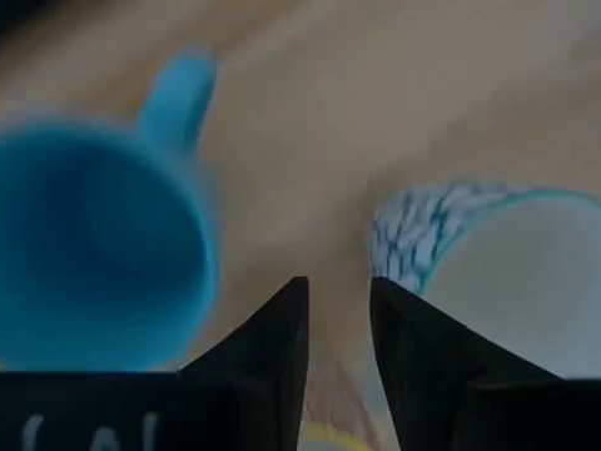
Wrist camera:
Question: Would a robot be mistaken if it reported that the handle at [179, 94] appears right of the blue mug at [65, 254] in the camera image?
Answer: No.

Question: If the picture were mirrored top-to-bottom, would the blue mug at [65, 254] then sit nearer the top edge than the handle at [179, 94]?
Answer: Yes.

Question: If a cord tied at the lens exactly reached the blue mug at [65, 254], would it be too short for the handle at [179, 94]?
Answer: No.

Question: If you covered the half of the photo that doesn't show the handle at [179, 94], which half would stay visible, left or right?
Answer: Left.

